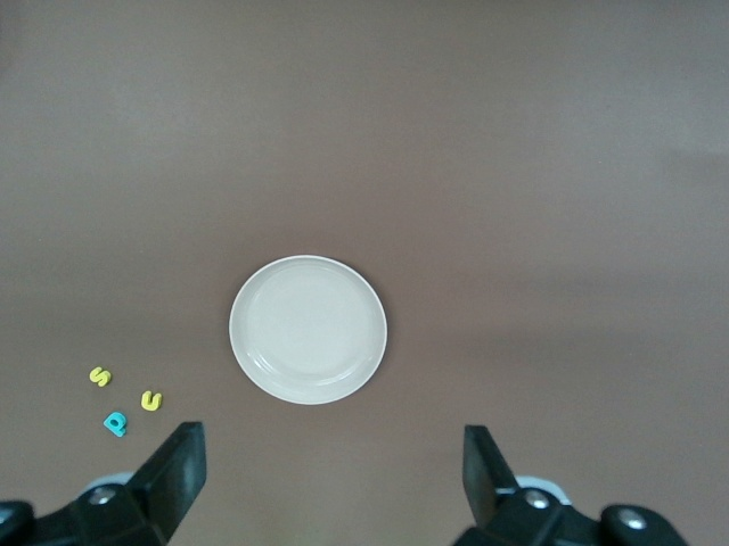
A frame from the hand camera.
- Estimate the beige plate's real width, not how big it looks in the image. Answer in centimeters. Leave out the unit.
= 19.9
